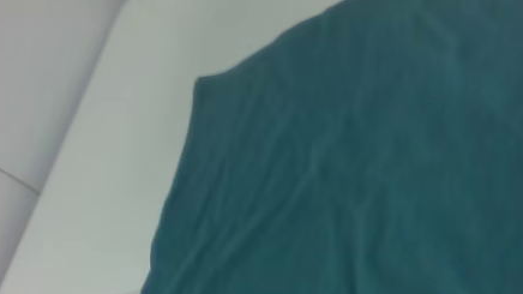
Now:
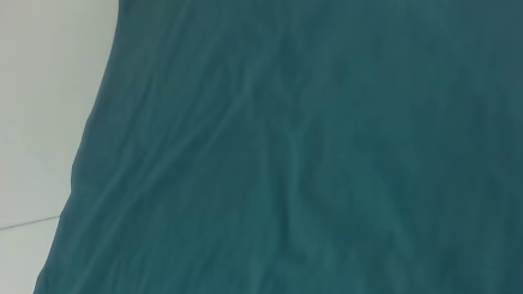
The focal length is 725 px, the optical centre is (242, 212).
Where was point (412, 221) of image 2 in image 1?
[475, 289]
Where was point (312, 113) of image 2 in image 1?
[375, 189]
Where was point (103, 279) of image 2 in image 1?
out of view
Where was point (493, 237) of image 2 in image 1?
out of view
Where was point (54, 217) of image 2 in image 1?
[136, 292]
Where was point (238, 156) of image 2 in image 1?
[306, 231]
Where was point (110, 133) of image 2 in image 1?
[186, 213]
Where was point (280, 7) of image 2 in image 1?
[342, 92]
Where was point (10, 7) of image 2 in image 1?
[93, 101]
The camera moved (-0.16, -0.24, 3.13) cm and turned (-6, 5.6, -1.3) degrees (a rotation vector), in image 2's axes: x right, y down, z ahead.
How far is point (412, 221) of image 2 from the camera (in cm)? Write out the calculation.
Same point in image 1: (475, 289)
Lens distortion: small
With the camera's turn undone = (475, 289) rotated by (6, -5.6, 1.3) degrees = (397, 216)
Shift in x = 397 - 412 = -15 px
Pixels from centre = 397 - 242 = 155 px
Depth = (focal length × move right - pixels from centre × move ahead) / shift = (725 × (-0.16) - 155 × 3.13) / (-15) = (-116 - 485.15) / (-15) = -601.15 / (-15) = 40.1 cm
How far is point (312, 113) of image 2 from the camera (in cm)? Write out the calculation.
Same point in image 1: (375, 189)
Lens distortion: small
With the camera's turn undone = (375, 189) rotated by (6, -5.6, 1.3) degrees = (305, 115)
Shift in x = 305 - 312 = -7 px, too small to triangulate
Depth ≈ 48.9 cm
